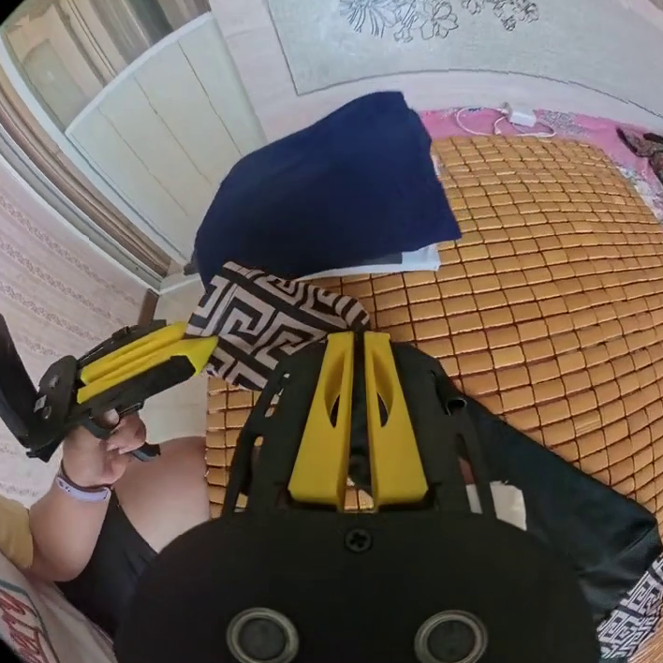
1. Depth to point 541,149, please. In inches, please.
13.5in.
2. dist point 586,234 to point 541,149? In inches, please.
9.8in.
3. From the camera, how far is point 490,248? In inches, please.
11.5in.
